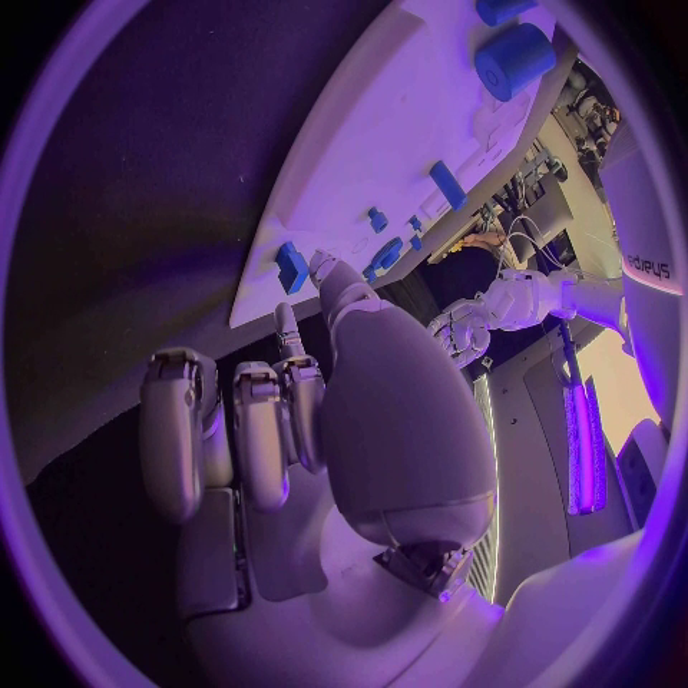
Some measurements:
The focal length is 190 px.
[request] Assess if the spot at pixel [489, 371] is at a larger distance from the camera than the spot at pixel [318, 237].
[reply] Yes
[request] The spot at pixel [221, 265] further away than the spot at pixel [247, 139]?
[reply] Yes
[request] please estimate depth for the spot at pixel [496, 412]
Use m.
[reply] 1.674 m
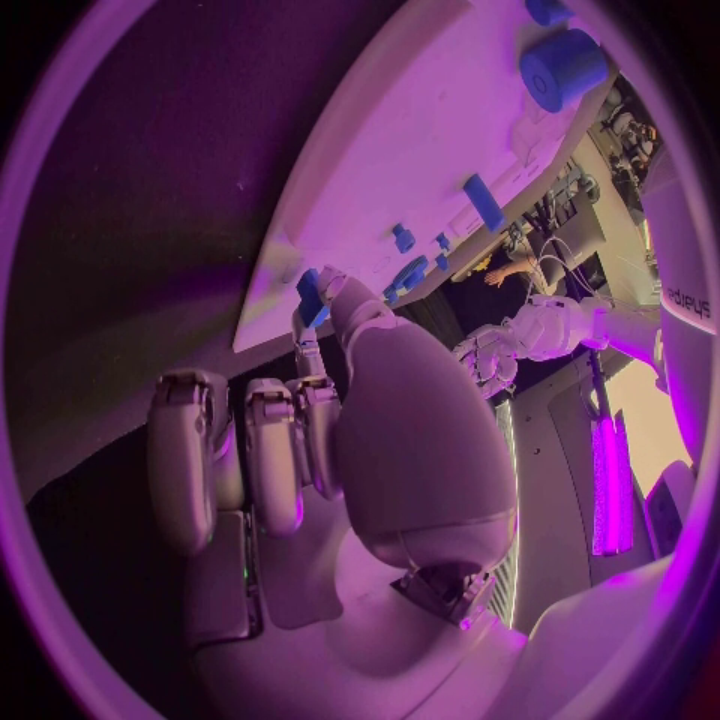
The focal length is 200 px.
[request] Assess if the spot at pixel [246, 296] is at a larger distance from the camera than the spot at pixel [266, 345].
[reply] No
[request] The spot at pixel [435, 237] further away than the spot at pixel [254, 273]?
[reply] Yes
[request] please estimate depth for the spot at pixel [354, 245]
Use m.
[reply] 0.115 m
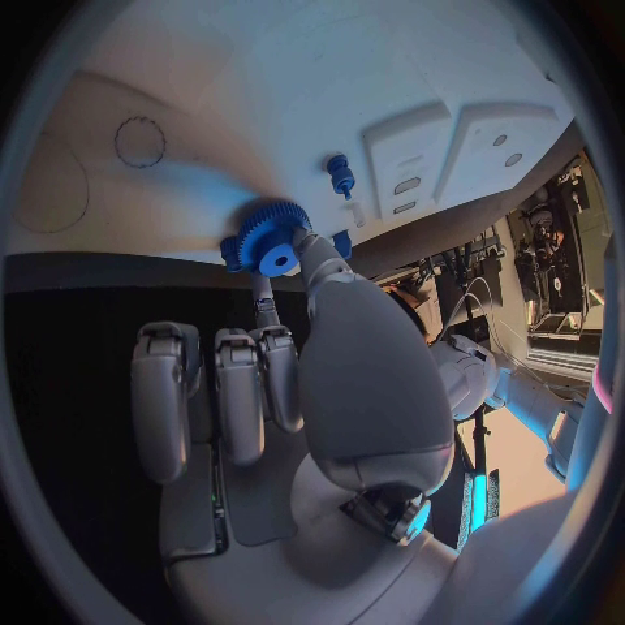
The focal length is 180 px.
[request] Assess if the spot at pixel [251, 193] is at a larger distance from the camera than the spot at pixel [211, 235].
[reply] No
[request] The spot at pixel [318, 129] further away than the spot at pixel [347, 192]?
[reply] No
[request] please estimate depth for the spot at pixel [384, 176]
Use m.
[reply] 0.100 m
